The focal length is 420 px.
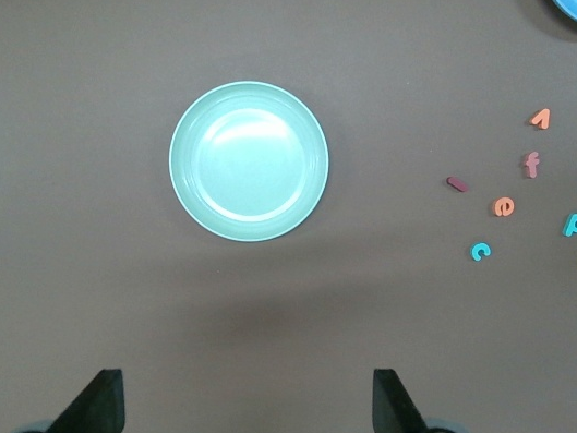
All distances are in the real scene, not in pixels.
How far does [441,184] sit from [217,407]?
433 mm

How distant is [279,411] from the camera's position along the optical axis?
0.593 m

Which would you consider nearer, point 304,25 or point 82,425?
point 82,425

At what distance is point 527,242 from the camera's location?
0.576m

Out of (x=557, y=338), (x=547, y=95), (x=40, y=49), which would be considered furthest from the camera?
(x=557, y=338)

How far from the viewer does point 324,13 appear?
0.527 meters

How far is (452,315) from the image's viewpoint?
585mm

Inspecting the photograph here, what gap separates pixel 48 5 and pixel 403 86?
455mm

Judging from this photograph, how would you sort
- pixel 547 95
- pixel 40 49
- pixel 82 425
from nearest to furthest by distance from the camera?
pixel 82 425 → pixel 40 49 → pixel 547 95

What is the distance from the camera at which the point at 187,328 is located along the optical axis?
22.51 inches

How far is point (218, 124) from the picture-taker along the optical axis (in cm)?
53.3

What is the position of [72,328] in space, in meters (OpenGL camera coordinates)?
(-0.296, -0.154, -0.566)

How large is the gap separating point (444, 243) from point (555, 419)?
0.311 metres

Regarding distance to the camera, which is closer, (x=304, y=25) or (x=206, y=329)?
(x=304, y=25)

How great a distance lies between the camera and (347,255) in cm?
56.8

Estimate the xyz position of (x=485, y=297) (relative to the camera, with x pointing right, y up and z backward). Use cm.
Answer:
(27.0, -11.1, -58.4)

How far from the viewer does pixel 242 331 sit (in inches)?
22.66

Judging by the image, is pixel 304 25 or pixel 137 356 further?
pixel 137 356

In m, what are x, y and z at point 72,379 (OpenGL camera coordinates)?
(-0.302, -0.227, -0.575)

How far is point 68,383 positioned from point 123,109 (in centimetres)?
38.5

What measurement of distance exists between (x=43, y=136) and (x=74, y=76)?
0.087 m

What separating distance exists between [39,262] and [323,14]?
490mm

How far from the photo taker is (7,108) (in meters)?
0.525
